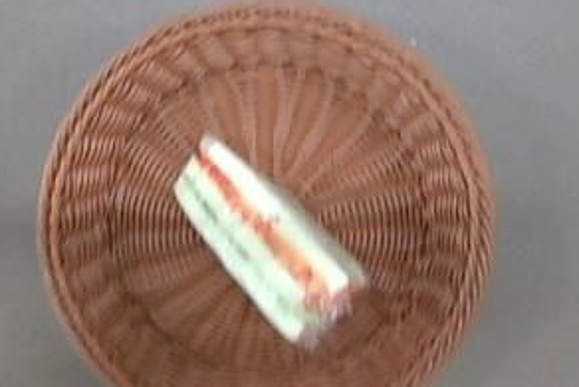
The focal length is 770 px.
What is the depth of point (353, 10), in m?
0.513
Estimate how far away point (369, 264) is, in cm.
54.2
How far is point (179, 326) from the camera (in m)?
0.557
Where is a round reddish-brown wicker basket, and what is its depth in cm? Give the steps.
Position in the image: (417, 300)
Opposite edges: (38, 222), (494, 222)
Size in pixels = 494 - 38 = 456 px
Physical size ~ 29.2 cm
Depth = focal length * physical size / size in pixels = 770 * 29.2 / 456 = 49.3 cm
